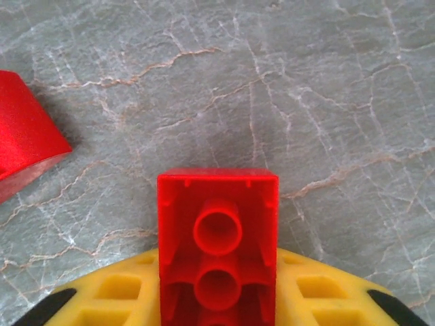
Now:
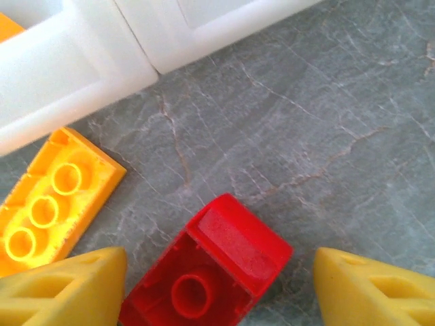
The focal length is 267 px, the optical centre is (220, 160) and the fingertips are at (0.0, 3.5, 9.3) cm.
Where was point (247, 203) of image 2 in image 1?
[44, 93]
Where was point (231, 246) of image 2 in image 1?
out of view
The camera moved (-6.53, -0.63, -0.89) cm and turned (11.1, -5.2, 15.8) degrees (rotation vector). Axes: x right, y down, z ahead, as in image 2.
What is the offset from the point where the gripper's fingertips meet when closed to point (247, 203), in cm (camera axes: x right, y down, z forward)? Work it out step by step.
In image 1: (44, 93)
Lens distortion: small
Corrected for the turn = (44, 93) rotated by (-11.1, 5.2, -15.8) degrees = (75, 191)
Parallax in x = 75 - 247 = -172 px
Pixels from centre = 75 - 220 = -145 px
Depth = (focal length · move right - pixels from centre · move ahead) / parallax = (267 · (-6.53) - (-145) · (-0.89)) / (-172) = (-1743.51 - 129.05) / (-172) = -1872.56 / (-172) = 10.9 cm
Right of the camera = (x - centre x) · depth / focal length = (247 - 220) · 10.9 / 267 = 1.1 cm
Down from the camera = (y - centre y) · depth / focal length = (203 - 160) · 10.9 / 267 = 1.8 cm
Offset = (right, down, depth) - fingertips = (1.1, 1.8, 10.9) - (0.0, 3.5, 9.3) = (1.1, -1.7, 1.6) cm
Is that point where the fingertips would close? no
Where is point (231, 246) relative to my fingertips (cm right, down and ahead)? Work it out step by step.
In image 1: out of view, so can't triangulate
Estimated depth ≈ 8.2 cm
Right of the camera = (x - centre x) · depth / focal length = (231 - 220) · 8.2 / 267 = 0.3 cm
Down from the camera = (y - centre y) · depth / focal length = (246 - 160) · 8.2 / 267 = 2.6 cm
Offset = (right, down, depth) - fingertips = (0.3, 2.6, 8.2) - (0.0, 3.5, 9.3) = (0.3, -0.9, -1.1) cm
Is that point where the fingertips would close? maybe
